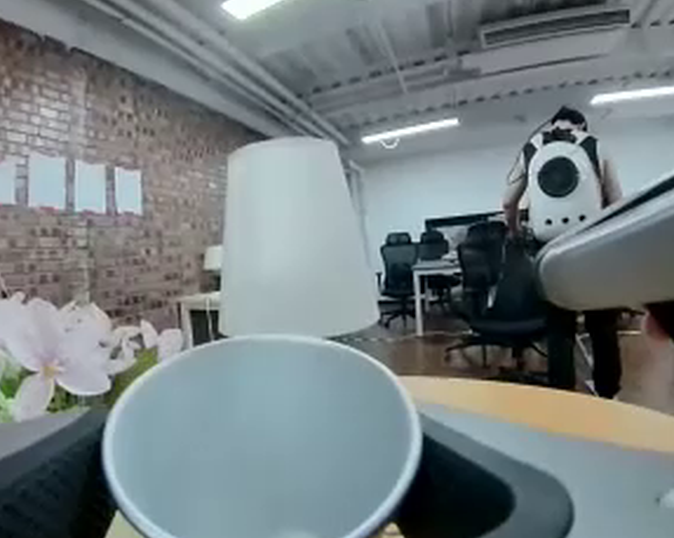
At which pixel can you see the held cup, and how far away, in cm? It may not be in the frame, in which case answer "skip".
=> (264, 456), 11 centimetres
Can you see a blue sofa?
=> Nope.
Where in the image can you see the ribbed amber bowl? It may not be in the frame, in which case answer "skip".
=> skip
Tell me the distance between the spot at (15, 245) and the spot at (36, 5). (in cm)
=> 139 centimetres.
